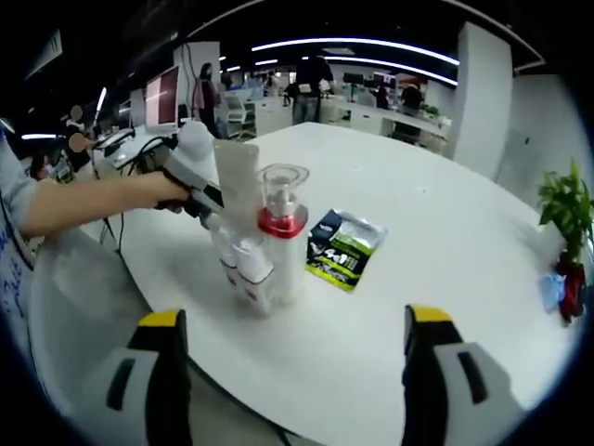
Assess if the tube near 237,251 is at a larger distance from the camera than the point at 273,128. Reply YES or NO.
NO.
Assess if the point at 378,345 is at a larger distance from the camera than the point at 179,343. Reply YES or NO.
YES.
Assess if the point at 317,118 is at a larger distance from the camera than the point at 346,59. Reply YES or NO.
NO.
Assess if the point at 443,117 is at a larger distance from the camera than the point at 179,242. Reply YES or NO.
YES.
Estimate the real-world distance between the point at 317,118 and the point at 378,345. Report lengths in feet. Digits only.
8.1
